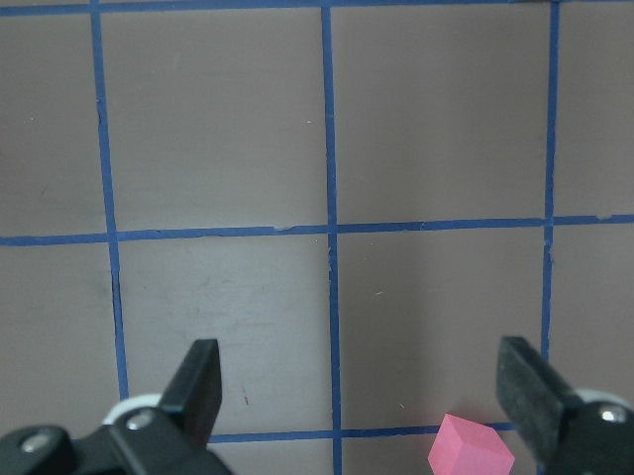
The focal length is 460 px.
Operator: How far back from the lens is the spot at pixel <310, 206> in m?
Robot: 0.500
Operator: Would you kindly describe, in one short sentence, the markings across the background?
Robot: Blue lines cross to form a grid of large rectangles.
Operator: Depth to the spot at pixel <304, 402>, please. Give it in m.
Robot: 0.523
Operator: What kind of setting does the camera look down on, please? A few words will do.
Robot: A flat, grey, scuffed surface
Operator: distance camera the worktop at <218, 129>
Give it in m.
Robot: 0.488
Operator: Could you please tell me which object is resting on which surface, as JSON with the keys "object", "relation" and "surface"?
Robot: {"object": "pink block", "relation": "on", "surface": "grey surface"}
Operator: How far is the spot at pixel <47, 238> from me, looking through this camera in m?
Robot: 0.496
